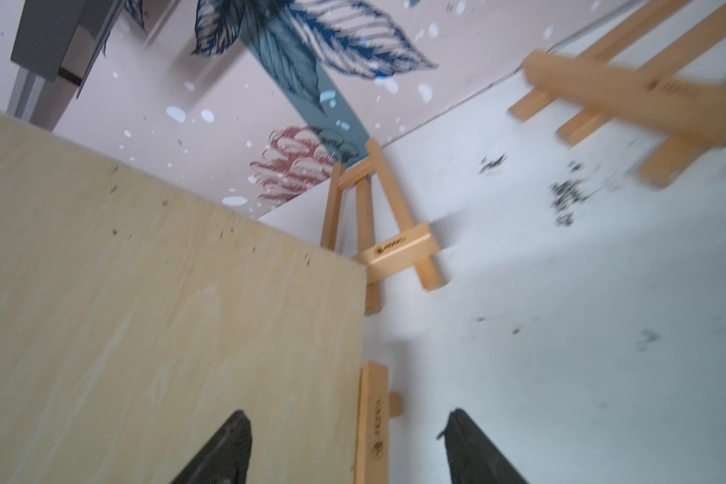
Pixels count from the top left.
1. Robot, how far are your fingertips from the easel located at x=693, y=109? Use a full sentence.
The gap from the gripper tips to the easel located at x=693, y=109 is around 28.4 centimetres.
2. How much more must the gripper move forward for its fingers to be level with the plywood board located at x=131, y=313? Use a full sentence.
The approach-axis offset between the TCP and the plywood board located at x=131, y=313 is 8.5 centimetres.
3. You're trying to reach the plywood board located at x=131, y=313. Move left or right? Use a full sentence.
The plywood board located at x=131, y=313 lies to the gripper's left.
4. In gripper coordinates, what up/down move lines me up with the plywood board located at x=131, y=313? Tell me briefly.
Shift 2.3 centimetres down.
